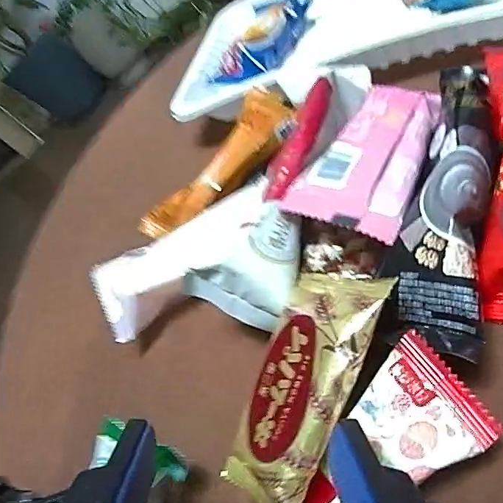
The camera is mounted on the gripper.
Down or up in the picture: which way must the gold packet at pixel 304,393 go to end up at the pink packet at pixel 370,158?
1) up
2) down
1
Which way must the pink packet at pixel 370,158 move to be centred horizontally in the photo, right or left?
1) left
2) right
1
